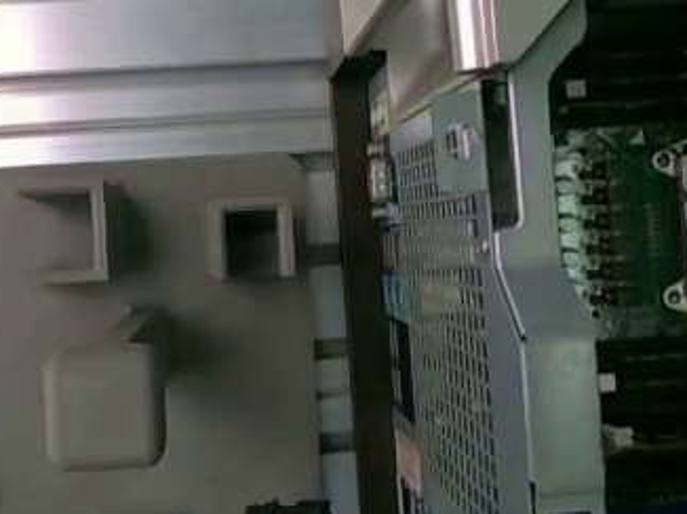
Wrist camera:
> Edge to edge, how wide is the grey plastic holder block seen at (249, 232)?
3.2cm
